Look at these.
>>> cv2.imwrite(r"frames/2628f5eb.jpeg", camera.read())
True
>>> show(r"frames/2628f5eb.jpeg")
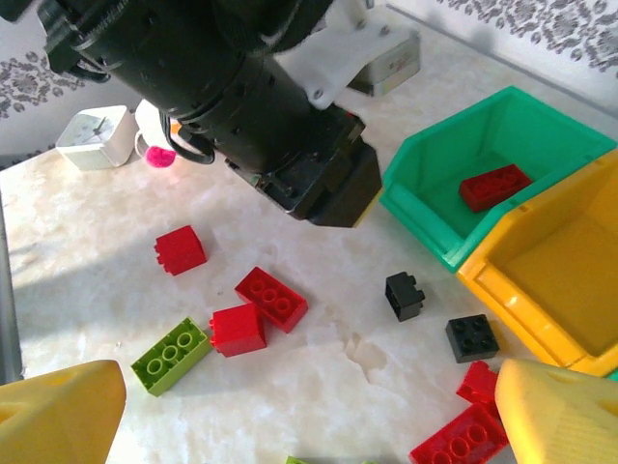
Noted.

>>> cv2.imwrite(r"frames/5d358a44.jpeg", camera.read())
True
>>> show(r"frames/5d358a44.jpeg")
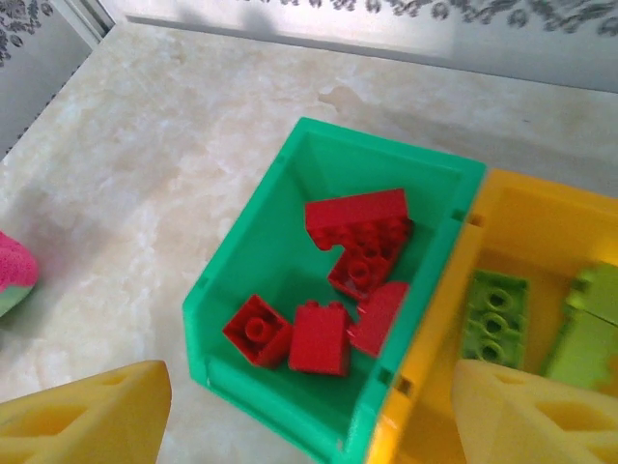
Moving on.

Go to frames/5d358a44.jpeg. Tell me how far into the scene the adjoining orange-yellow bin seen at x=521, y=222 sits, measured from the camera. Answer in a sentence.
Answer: It's roughly 214 mm from the lens.
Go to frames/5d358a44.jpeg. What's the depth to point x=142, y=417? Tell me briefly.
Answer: About 79 mm.
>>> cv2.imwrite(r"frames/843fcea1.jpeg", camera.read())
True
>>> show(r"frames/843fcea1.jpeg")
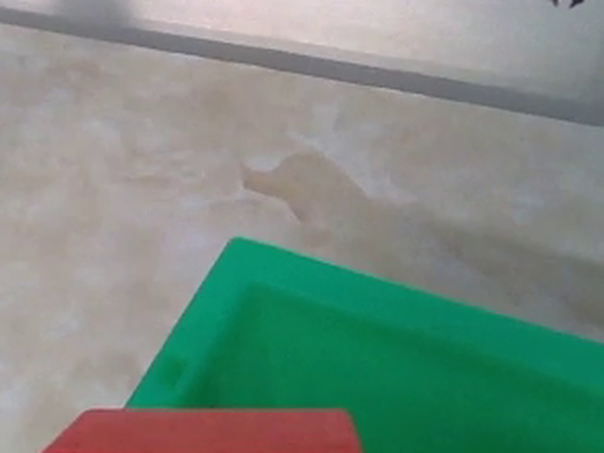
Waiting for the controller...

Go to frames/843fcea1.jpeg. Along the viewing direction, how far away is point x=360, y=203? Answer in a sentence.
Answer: Point x=360, y=203 sits about 281 mm away.
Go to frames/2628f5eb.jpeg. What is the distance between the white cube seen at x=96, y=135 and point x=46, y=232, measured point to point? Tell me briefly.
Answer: 149 mm or so.
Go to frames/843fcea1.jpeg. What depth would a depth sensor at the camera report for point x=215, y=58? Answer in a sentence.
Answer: Point x=215, y=58 sits about 347 mm away.
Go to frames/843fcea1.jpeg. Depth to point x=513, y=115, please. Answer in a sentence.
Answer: The camera is 301 mm from point x=513, y=115.
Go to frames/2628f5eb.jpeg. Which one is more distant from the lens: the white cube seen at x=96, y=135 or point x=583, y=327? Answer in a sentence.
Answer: The white cube seen at x=96, y=135 is farther.
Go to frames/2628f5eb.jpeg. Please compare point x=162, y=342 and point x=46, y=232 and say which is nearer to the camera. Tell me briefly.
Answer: Point x=162, y=342, it seems.
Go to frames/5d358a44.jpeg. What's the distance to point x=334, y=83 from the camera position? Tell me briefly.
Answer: Looks like 363 mm.
